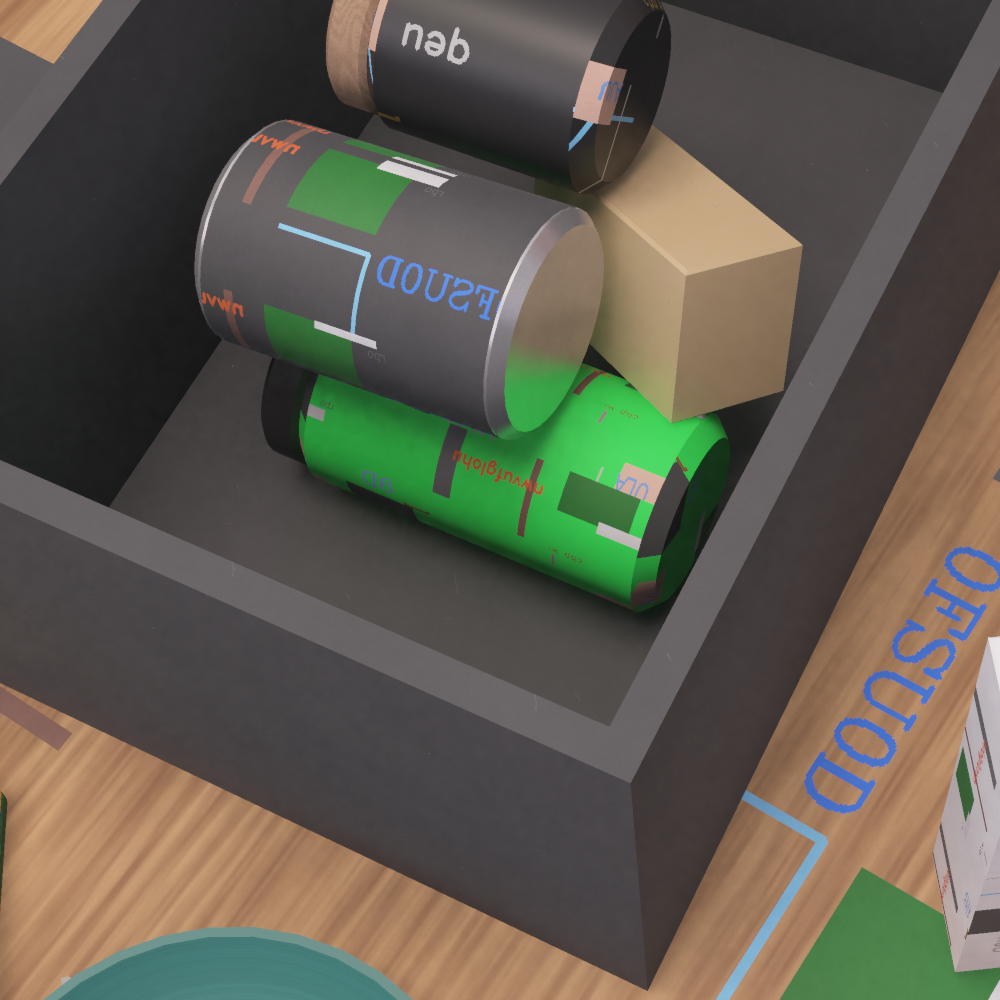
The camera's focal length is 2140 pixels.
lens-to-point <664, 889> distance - 62.4 centimeters
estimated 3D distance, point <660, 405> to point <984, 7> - 21.6 centimeters
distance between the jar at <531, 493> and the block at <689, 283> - 8.6 centimeters
